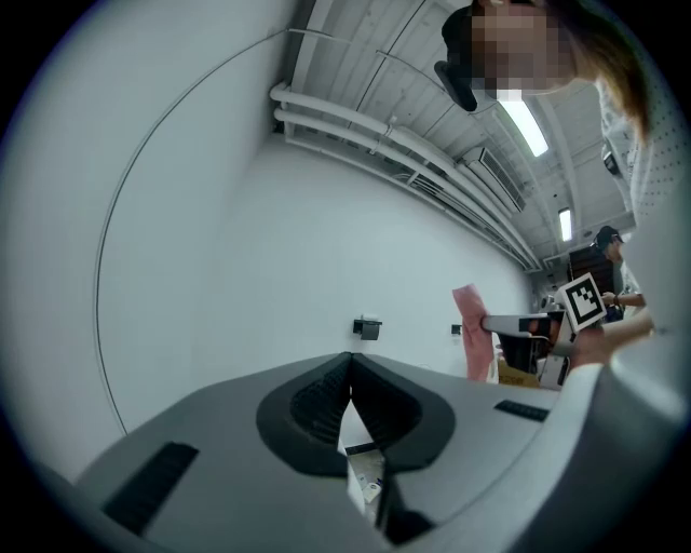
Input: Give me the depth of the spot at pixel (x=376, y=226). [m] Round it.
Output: about 1.37 m
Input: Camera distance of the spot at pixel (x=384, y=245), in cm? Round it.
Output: about 137 cm
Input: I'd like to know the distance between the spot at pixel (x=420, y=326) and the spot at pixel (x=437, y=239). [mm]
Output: about 988 mm
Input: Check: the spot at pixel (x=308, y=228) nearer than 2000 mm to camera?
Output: yes
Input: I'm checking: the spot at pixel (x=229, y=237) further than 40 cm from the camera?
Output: yes
